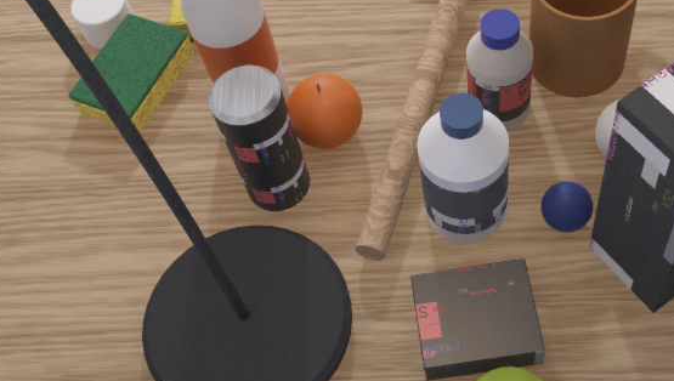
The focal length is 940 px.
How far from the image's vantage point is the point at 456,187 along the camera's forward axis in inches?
26.19

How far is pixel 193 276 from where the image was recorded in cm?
73.7

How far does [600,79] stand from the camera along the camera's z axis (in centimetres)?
77.3

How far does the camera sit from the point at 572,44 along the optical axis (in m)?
0.734

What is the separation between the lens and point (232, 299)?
2.222 feet

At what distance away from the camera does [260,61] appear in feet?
2.463

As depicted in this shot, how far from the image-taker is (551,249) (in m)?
0.724

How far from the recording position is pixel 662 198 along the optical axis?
0.575m

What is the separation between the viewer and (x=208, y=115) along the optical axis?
0.837m
